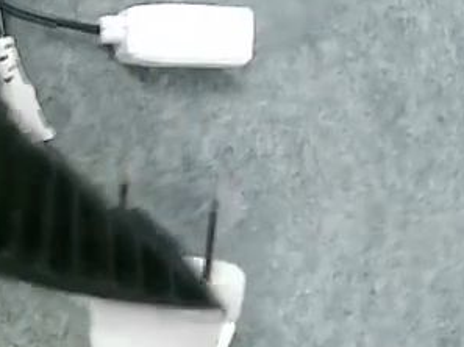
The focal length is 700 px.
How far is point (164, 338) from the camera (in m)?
0.113
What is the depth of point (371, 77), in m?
0.326
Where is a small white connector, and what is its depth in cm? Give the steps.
Location: (200, 36)
Edges: (100, 35), (253, 35)
Size in the image = 253 - 100 = 153 px
Actual size ≈ 5.8 cm
Distance = focal length × actual size / size in the image = 700 × 5.8 / 153 = 26.5 cm
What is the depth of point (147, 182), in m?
0.288
